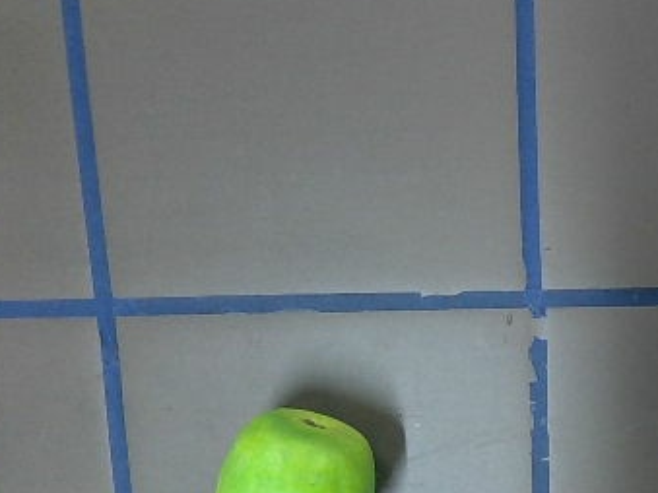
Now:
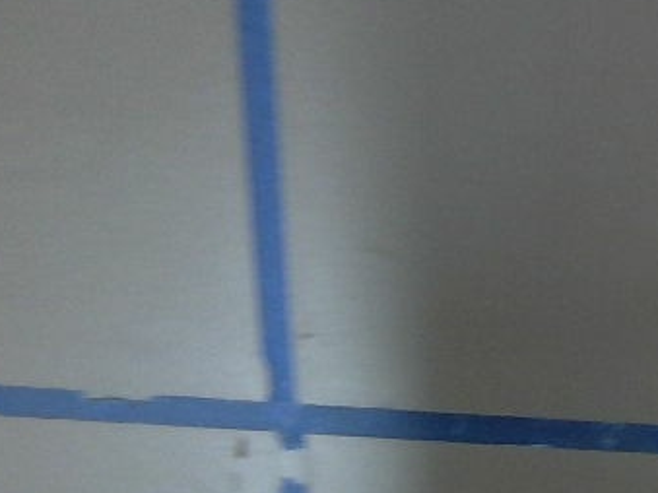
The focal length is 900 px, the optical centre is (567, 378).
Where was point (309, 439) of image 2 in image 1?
[549, 311]
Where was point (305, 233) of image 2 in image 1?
[544, 189]
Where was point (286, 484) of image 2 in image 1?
[534, 340]
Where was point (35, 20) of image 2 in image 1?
[397, 84]
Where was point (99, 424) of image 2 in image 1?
[427, 311]
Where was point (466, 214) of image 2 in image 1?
[634, 170]
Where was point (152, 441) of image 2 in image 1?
[457, 319]
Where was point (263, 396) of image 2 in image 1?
[522, 287]
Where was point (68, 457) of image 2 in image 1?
[409, 333]
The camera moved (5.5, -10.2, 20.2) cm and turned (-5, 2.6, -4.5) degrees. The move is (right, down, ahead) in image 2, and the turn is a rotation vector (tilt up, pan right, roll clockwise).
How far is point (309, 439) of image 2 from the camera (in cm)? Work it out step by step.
In image 1: (549, 311)
Lens distortion: small
Corrected for the turn = (549, 311) rotated by (5, -2.6, 4.5) degrees = (516, 228)
Disparity in y = 228 - 439 = -211 px
Pixels from centre = 228 - 378 = -150 px
Depth = (focal length × move down - pixels from centre × move ahead) / disparity = (900 × (-10.2) - (-150) × 20.2) / (-211) = (-9180 - (-3030)) / (-211) = -6150 / (-211) = 29.1 cm
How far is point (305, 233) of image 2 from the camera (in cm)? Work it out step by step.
In image 1: (544, 189)
Lens distortion: small
Corrected for the turn = (544, 189) rotated by (5, -2.6, 4.5) degrees = (521, 102)
Disparity in x = 521 - 305 = 216 px
Pixels from centre = 521 - 567 = -46 px
Depth = (focal length × move right - pixels from centre × move ahead) / disparity = (900 × 5.5 - (-46) × 20.2) / 216 = (4950 - (-929.2)) / 216 = 5879.2 / 216 = 27.2 cm
